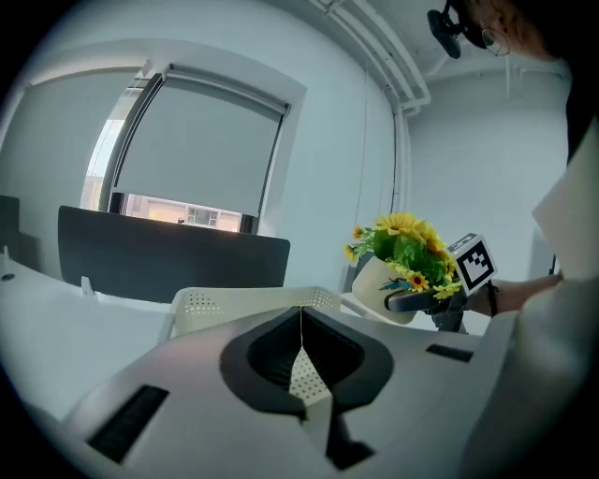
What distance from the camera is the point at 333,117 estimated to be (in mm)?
638

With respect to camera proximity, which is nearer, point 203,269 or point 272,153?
point 203,269

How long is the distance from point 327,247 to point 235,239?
0.474 metres

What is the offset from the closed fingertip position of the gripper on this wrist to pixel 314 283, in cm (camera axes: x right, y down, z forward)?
(7.0, 17.5, 59.9)

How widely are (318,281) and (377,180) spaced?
86.1 cm

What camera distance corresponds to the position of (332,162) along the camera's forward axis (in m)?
0.671

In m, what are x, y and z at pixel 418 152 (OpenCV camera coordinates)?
(1.244, -0.895, 1.069)

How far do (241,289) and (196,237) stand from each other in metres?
0.190

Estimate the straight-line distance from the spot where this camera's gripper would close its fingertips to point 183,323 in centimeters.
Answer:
24.1

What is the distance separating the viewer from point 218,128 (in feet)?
1.672

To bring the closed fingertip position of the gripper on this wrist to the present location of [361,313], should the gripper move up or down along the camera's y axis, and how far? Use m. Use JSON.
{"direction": "down", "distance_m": 0.114}

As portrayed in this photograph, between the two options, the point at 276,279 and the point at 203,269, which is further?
the point at 276,279

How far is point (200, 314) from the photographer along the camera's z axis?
0.782 ft

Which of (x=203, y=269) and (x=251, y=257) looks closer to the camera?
(x=203, y=269)

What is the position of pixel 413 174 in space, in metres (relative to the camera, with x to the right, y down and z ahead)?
(1.155, -0.653, 1.128)

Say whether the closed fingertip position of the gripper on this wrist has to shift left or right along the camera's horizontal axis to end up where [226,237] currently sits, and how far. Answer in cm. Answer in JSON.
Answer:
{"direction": "left", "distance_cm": 20.9}

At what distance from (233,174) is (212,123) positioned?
0.275m

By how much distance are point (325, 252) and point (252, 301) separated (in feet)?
1.617

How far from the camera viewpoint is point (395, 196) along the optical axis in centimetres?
110.7

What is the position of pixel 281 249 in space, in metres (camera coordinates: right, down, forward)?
(-0.059, 0.035, 0.471)

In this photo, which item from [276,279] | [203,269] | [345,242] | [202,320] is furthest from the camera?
[345,242]

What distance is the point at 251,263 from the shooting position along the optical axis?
42.2cm

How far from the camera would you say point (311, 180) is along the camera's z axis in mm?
610

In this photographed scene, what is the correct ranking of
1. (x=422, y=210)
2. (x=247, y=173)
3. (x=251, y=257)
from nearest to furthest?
(x=251, y=257) < (x=247, y=173) < (x=422, y=210)

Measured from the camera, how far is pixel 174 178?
1.493ft

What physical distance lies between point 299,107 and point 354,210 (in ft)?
2.111

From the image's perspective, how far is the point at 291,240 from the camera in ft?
1.942
